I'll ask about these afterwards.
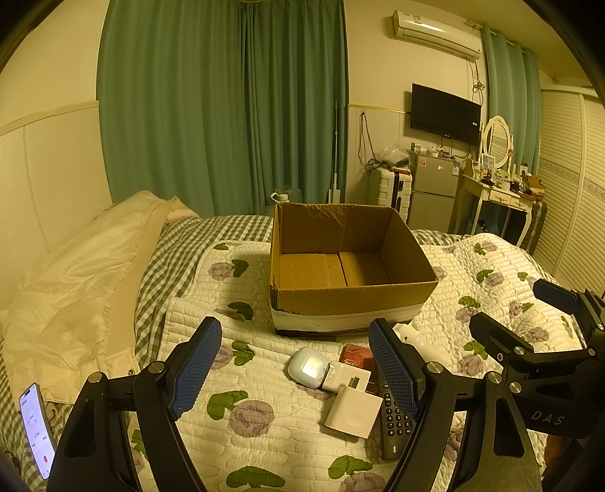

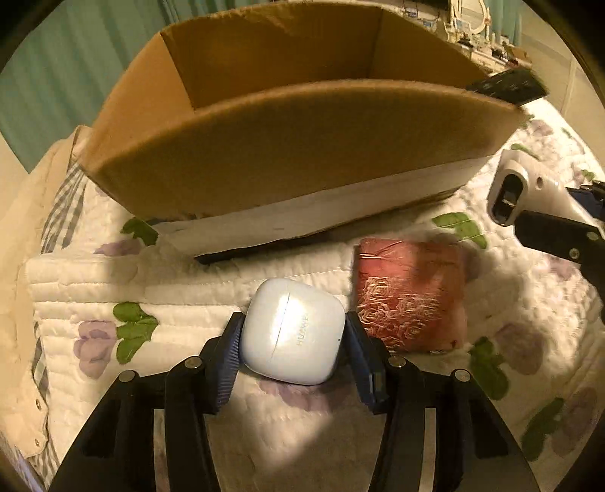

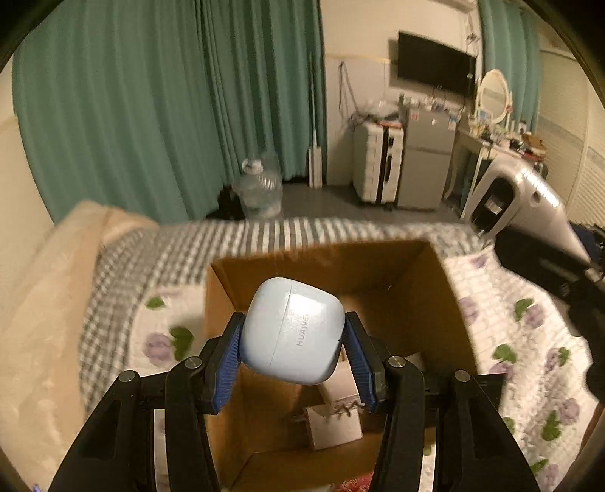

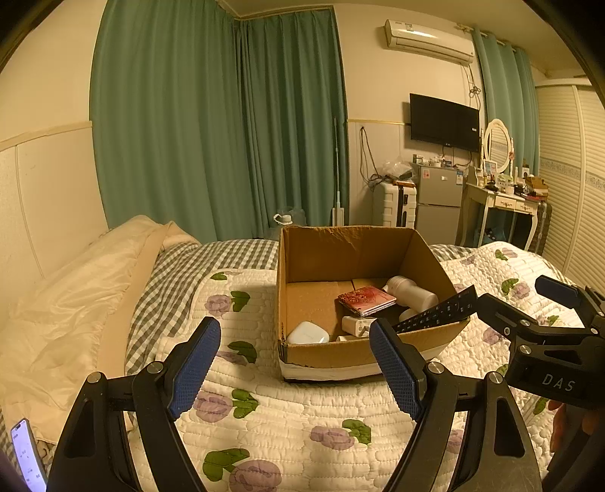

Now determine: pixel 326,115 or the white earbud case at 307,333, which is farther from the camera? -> pixel 326,115
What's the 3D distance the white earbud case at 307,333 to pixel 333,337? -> approximately 0.042 metres
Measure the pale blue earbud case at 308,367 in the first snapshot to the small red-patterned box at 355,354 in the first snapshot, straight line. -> approximately 0.073 metres
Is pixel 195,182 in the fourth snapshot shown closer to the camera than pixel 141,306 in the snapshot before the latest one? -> no
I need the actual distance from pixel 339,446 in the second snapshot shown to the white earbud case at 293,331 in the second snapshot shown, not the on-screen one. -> approximately 0.061 metres
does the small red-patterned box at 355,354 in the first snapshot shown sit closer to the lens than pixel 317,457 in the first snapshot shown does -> no
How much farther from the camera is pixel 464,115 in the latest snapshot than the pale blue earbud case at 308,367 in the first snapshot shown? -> 1.074 metres
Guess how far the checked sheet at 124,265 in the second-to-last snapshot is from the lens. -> approximately 0.360 metres
